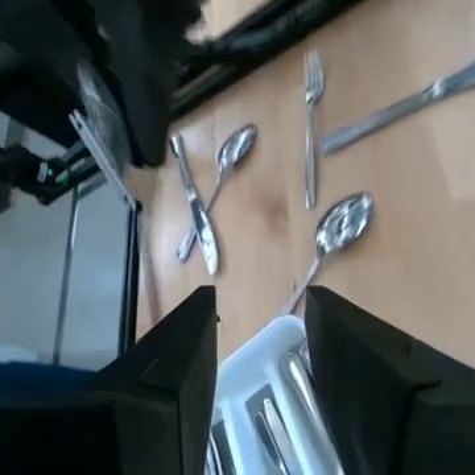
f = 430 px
<question>If only the left half of the picture were kept, would the fork at x=314, y=71 be cropped out?</question>
<answer>yes</answer>
<question>When a scanner sweeps this picture from top to bottom, does it reach the spoon at x=343, y=223 later than the fork at x=314, y=71?</question>
<answer>yes</answer>
<question>Pushing it away from the image centre, which direction does the spoon at x=343, y=223 go: right or left?</question>
<answer>right</answer>
